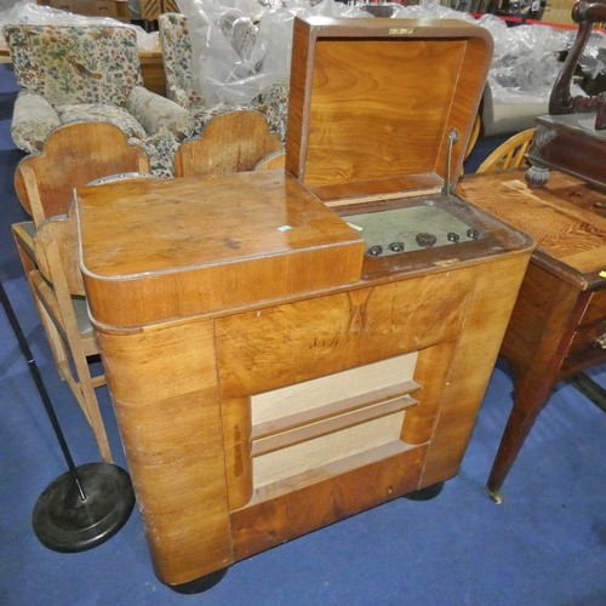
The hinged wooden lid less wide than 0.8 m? Yes.
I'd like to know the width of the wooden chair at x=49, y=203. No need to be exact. Probably around 0.4 m.
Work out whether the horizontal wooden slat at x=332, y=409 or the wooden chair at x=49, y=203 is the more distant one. The wooden chair, it's more distant.
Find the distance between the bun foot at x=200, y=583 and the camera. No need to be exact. Maybe 1.6 m.
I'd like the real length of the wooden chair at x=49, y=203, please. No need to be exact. Around 0.8 m, longest side.
